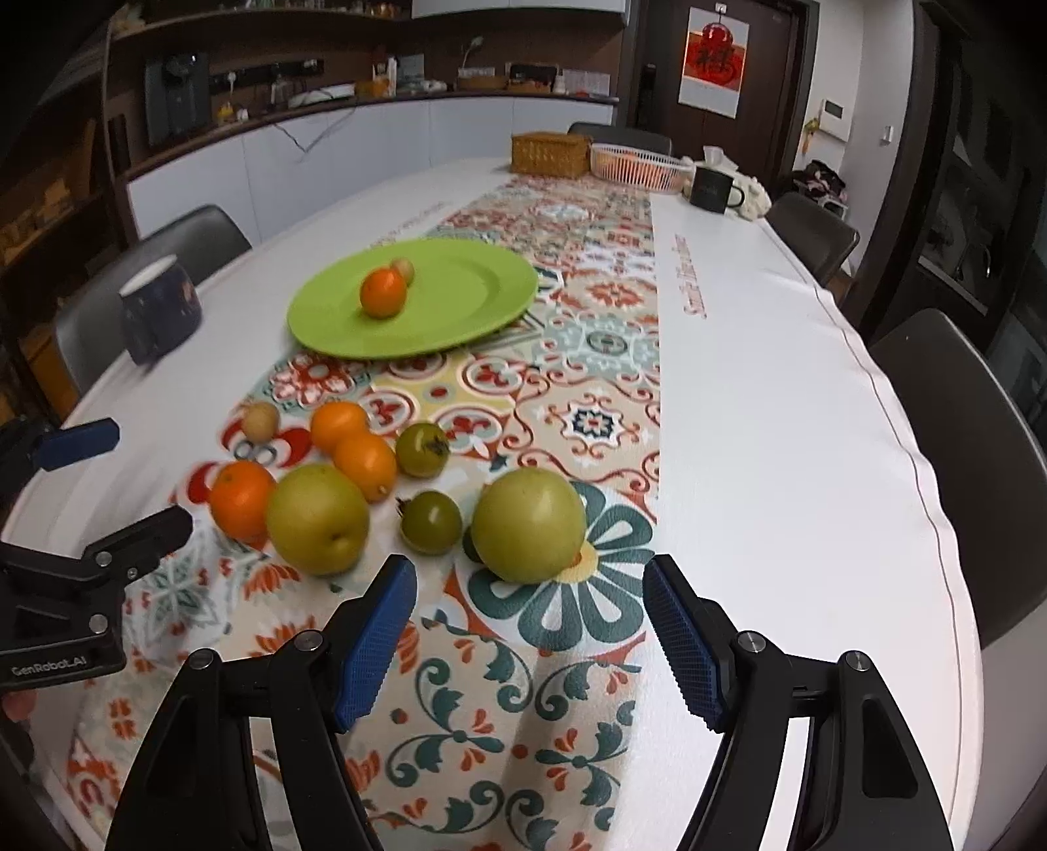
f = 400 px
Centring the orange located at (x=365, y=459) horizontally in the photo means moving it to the right.
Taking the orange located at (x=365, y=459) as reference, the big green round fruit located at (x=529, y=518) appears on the right side in the photo.
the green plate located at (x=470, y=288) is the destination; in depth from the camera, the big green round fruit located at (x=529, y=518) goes farther
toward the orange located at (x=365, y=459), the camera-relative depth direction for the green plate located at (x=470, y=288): closer
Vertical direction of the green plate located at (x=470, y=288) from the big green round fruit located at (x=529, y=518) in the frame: up
